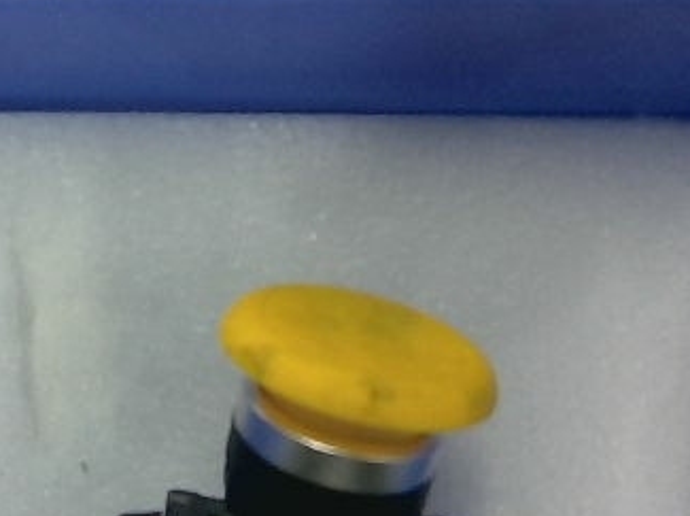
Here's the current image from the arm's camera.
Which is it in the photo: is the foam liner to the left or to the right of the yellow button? left
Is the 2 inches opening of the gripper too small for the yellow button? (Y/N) N
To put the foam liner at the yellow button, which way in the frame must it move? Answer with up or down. down
